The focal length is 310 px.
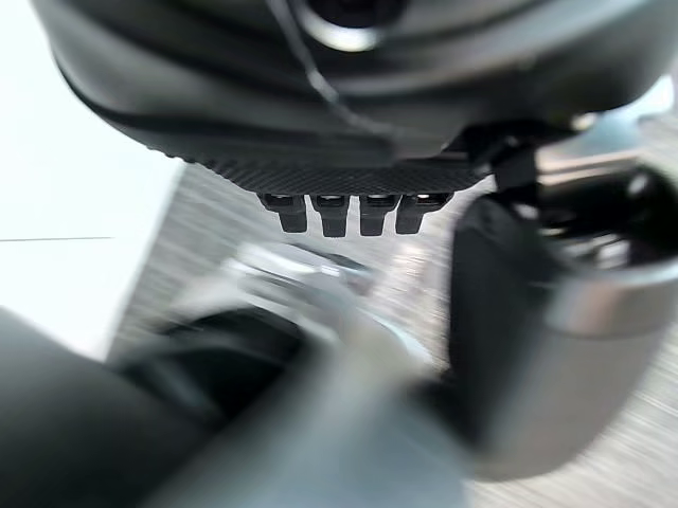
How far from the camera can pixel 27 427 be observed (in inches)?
2.83

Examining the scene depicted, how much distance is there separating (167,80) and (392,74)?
3.1 cm

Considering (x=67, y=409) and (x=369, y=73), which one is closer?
(x=369, y=73)

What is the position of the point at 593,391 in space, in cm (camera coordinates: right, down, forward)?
(5.8, 3.0, 7.7)

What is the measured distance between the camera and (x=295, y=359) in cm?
10.6

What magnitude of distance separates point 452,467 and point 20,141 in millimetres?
487

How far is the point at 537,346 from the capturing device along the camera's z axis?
0.205 ft

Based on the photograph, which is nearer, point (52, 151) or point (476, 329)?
point (476, 329)

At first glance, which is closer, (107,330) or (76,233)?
(76,233)

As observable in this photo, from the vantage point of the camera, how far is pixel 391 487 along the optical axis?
0.077 metres

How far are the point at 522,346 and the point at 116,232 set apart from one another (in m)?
0.634

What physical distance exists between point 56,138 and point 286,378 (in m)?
0.462

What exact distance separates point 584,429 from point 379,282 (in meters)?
0.544

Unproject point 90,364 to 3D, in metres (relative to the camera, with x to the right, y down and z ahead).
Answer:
(-0.077, 0.028, 0.092)

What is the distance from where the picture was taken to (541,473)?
11.4 cm

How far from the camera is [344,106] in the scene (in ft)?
0.153

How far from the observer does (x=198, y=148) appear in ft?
0.185

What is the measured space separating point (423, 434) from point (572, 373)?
4.0 cm

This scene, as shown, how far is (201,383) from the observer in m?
0.081

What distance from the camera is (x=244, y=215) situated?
0.628m

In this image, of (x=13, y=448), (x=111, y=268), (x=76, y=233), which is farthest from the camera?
(x=111, y=268)

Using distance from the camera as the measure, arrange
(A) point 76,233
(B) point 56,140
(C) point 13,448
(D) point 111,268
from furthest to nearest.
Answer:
(D) point 111,268 > (A) point 76,233 > (B) point 56,140 > (C) point 13,448

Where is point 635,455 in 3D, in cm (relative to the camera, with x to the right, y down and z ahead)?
(58.4, 39.1, 65.0)
